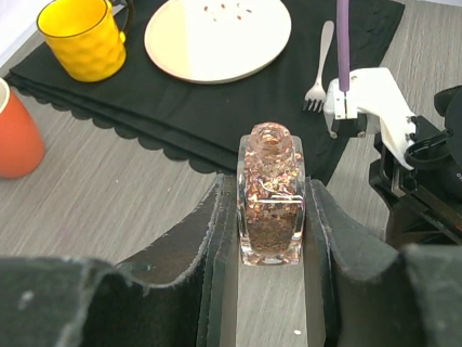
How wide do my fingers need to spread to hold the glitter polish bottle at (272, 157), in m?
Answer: Roughly 0.019 m
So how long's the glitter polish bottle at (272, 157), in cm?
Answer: Roughly 4.6 cm
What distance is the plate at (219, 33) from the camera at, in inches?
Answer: Roughly 24.1 in
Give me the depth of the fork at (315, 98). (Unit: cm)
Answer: Roughly 53.4 cm
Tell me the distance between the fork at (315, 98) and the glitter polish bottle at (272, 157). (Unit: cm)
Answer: Roughly 41.8 cm
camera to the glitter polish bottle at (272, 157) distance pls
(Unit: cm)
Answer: Roughly 12.3 cm
